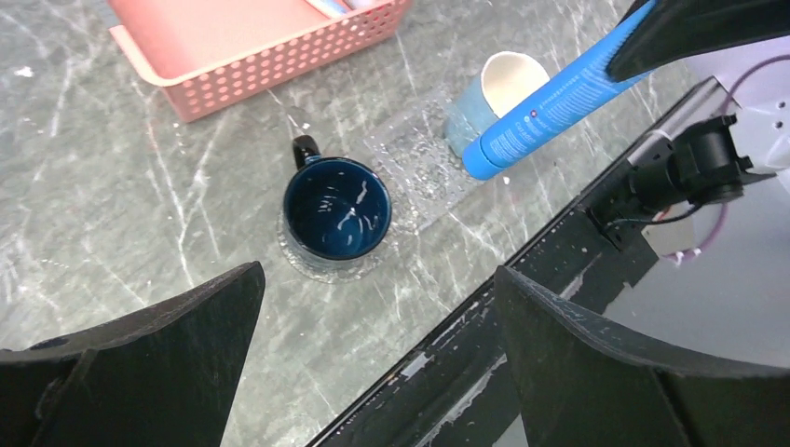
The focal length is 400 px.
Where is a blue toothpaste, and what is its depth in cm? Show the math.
Location: (582, 88)
Edges: (554, 76), (585, 115)
Apparent size = sqrt((585 - 554)^2 + (115 - 76)^2) = 50 px
Actual size: about 2.7 cm
Depth = focal length * actual size / apparent size = 400 * 2.7 / 50 = 21.6 cm
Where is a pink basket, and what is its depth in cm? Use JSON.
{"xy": [210, 69], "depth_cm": 33.6}
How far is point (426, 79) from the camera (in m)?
0.49
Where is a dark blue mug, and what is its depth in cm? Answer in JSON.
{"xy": [335, 200], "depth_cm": 40.4}
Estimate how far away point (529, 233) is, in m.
0.48
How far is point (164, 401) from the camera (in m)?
0.09
